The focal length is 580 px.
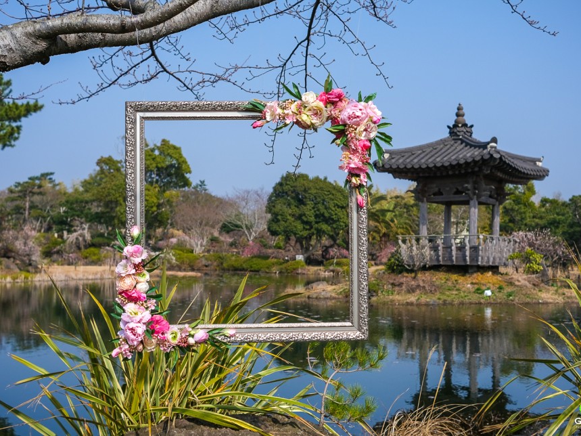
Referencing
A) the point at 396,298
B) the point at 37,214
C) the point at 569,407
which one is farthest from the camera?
the point at 37,214

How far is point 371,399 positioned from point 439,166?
9853mm

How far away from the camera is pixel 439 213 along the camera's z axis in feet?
80.1

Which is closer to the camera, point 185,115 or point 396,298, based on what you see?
point 185,115

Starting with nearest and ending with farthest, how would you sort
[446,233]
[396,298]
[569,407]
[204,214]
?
[569,407] → [396,298] → [446,233] → [204,214]

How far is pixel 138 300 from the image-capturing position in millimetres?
2257

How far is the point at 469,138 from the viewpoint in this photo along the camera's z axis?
1329 centimetres

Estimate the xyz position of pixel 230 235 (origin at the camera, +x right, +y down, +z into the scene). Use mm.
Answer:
(-1930, 560, 18964)

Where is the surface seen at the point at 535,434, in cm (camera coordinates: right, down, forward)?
(120, 106, 285)

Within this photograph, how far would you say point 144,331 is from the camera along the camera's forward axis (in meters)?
2.24

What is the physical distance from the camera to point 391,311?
9772 mm

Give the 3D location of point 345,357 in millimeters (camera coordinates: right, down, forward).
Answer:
(282, 718, 3001)

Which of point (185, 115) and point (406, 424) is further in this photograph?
point (406, 424)

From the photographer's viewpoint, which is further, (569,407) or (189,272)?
(189,272)

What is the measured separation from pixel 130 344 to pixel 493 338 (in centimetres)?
603

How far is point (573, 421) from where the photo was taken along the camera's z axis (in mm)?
2418

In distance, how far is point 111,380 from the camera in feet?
8.29

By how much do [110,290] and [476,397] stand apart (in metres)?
9.82

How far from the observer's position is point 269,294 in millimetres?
8877

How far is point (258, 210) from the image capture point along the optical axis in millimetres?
17615

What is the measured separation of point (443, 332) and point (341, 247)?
51.0 ft

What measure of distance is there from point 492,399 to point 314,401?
1795 mm

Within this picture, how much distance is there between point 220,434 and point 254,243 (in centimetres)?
1672
